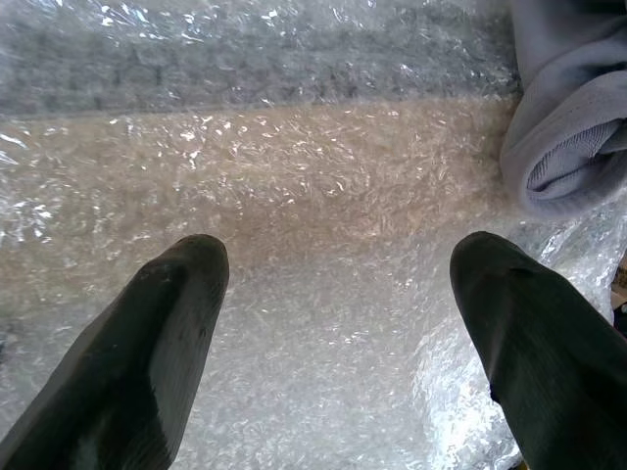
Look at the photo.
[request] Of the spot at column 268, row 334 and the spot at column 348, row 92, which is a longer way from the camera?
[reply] the spot at column 268, row 334
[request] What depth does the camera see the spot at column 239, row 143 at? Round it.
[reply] about 5 inches
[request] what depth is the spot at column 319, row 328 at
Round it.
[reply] about 6 inches
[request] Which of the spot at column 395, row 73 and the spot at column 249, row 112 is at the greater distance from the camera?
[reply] the spot at column 395, row 73
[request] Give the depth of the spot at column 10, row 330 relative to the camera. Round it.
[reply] about 4 inches
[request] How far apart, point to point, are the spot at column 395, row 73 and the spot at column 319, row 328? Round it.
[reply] about 4 inches
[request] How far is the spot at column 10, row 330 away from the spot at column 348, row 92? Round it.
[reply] about 5 inches
